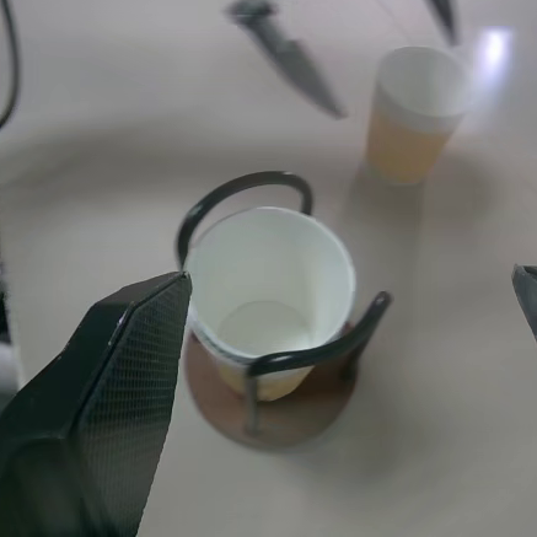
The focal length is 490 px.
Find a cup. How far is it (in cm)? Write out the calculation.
Pixel: (420, 97)
Opposite edges: (408, 183), (429, 48)
Size in the image = √((429 - 408)² + (183 - 48)²) = 137 px
True size ≈ 10.0 cm
Distance from the camera = focal length × true size / size in the image = 490 × 10.0 / 137 = 35.8 cm
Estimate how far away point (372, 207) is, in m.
0.368
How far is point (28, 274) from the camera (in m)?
0.318
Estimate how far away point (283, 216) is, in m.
0.229
